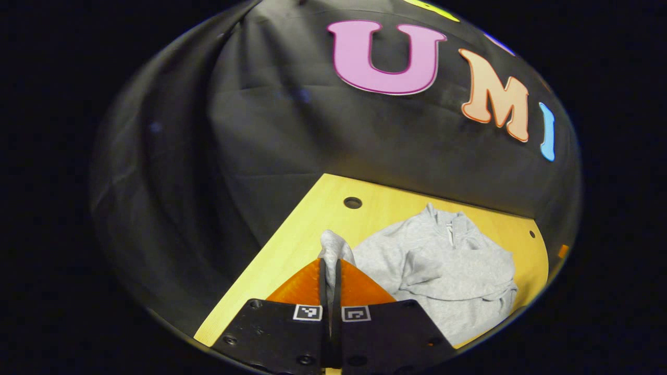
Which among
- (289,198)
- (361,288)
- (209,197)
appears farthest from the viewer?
(289,198)

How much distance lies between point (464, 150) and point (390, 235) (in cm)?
38.4

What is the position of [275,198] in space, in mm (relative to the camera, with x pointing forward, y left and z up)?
(638, 232, -37)

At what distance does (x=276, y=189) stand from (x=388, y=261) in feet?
1.60

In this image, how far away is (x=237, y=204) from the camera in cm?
63.3

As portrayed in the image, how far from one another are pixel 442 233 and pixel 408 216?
117 millimetres

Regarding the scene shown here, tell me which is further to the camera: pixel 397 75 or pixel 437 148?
pixel 437 148

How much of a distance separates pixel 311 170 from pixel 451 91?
0.54m

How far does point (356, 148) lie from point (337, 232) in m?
0.29

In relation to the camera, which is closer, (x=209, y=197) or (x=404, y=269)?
(x=404, y=269)

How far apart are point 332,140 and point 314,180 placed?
0.622 ft

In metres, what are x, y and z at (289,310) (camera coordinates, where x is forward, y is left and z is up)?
(0.060, 0.021, -0.067)

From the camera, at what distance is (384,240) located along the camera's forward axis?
0.33 metres

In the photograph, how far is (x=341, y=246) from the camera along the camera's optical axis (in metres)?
0.15

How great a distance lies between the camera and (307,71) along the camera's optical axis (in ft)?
1.17

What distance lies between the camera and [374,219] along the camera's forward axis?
1.384 ft

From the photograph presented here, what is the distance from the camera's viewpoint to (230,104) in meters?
0.40

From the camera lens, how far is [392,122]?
1.348 feet

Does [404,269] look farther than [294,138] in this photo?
No

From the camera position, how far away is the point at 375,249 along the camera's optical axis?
316mm

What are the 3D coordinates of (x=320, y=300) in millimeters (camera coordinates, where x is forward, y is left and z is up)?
(76, 8, -72)

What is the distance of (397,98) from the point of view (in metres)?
0.36

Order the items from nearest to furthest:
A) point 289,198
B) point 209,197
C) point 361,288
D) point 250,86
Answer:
1. point 361,288
2. point 250,86
3. point 209,197
4. point 289,198
